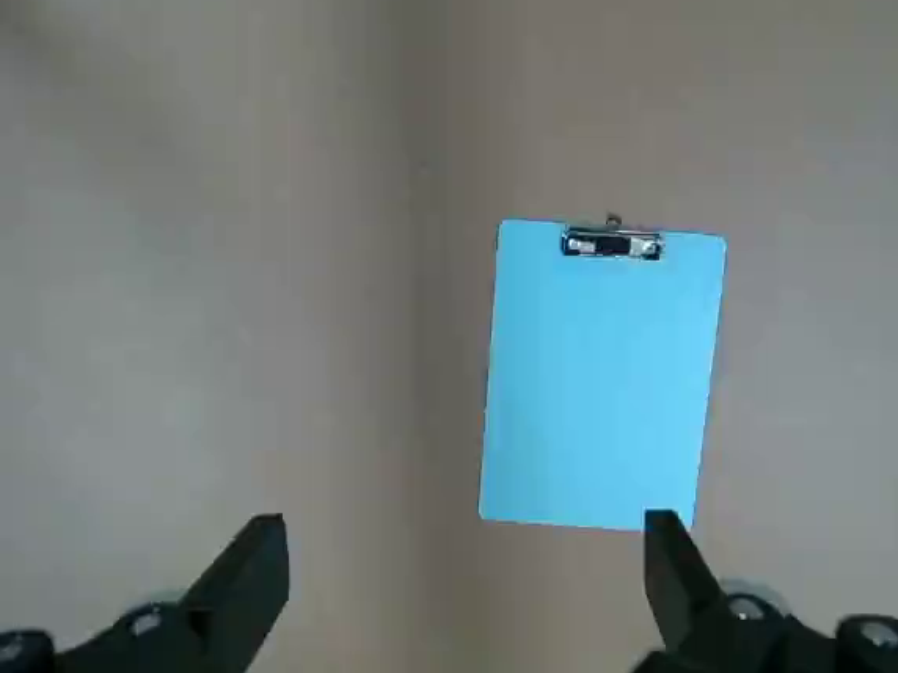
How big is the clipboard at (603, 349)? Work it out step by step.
Physical size ~ 32.0 cm
Endpoints: (591, 526), (613, 216)
Size in pixels = sqrt((613 - 591)**2 + (526 - 216)**2) = 311 px
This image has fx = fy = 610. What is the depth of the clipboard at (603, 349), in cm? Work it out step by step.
Depth = focal length * physical size / size in pixels = 610 * 32.0 / 311 = 62.8 cm
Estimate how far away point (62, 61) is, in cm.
57.1
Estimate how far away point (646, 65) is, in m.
0.569
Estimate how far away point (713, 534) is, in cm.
63.0
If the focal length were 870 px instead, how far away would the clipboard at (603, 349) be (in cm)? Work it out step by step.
Depth = focal length * physical size / size in pixels = 870 * 32.0 / 311 = 89.5 cm
